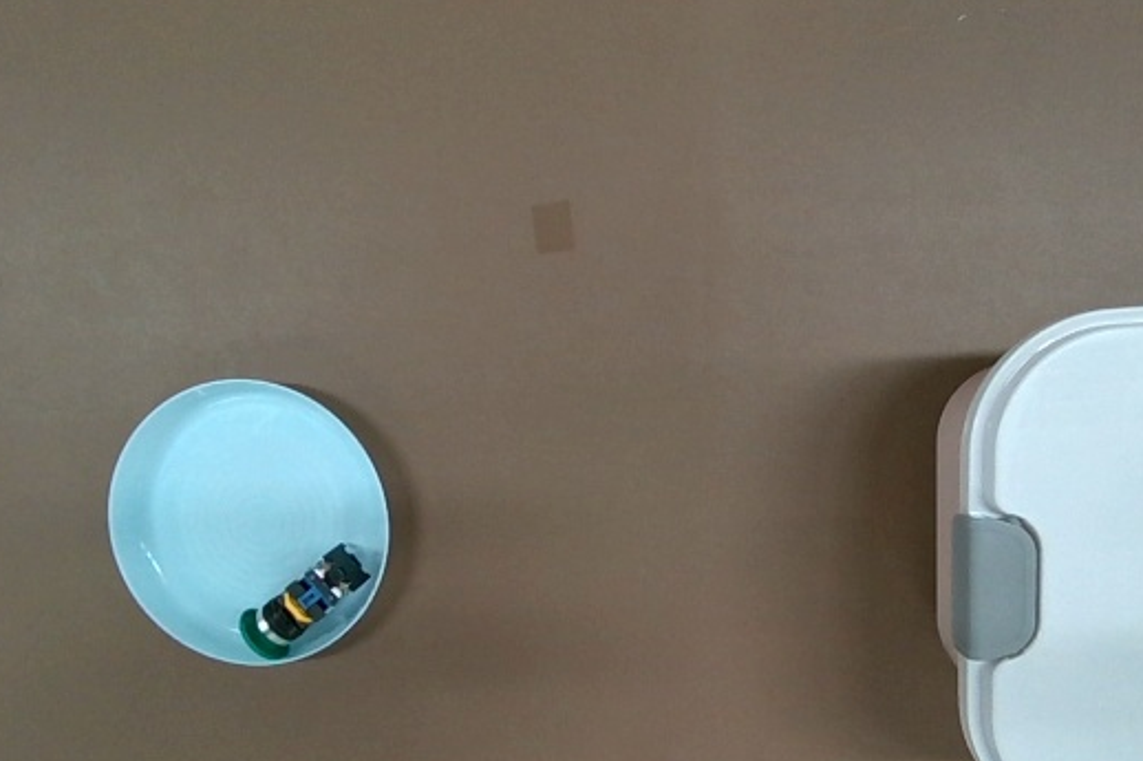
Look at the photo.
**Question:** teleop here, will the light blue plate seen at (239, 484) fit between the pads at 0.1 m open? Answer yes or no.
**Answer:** No.

